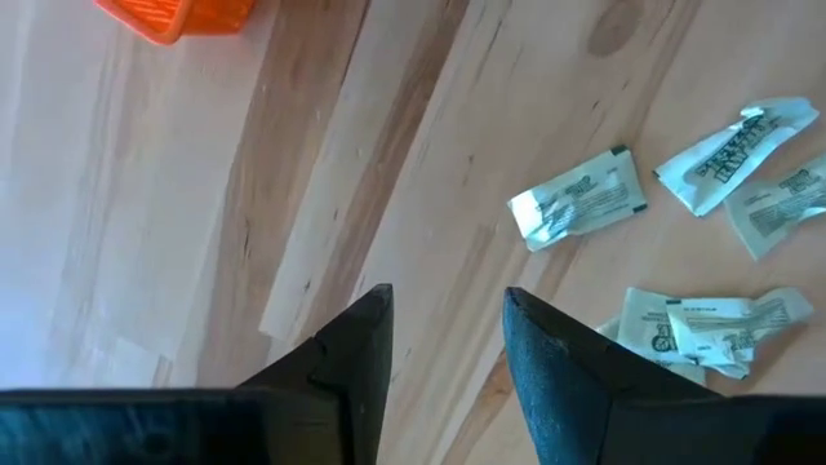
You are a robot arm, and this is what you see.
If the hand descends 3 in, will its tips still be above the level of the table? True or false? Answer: True.
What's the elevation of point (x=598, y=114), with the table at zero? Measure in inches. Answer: 0.0 in.
